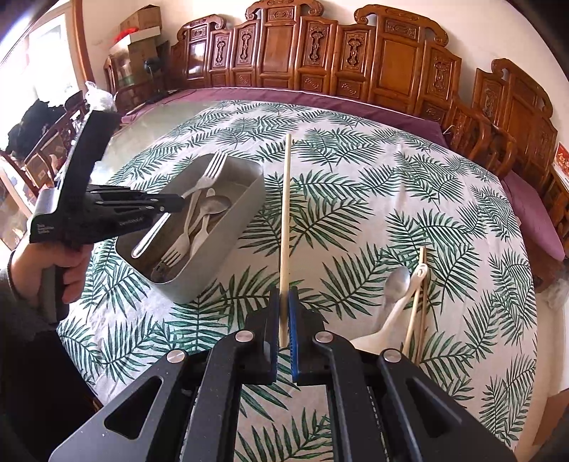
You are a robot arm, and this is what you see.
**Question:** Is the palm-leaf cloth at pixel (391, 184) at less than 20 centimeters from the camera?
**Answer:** no

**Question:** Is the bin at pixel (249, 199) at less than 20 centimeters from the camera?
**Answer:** no

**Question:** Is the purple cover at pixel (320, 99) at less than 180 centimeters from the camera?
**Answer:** yes

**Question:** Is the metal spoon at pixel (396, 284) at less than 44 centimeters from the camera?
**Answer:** yes

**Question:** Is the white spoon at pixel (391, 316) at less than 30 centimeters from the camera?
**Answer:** yes

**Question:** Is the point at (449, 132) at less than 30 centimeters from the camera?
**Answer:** no

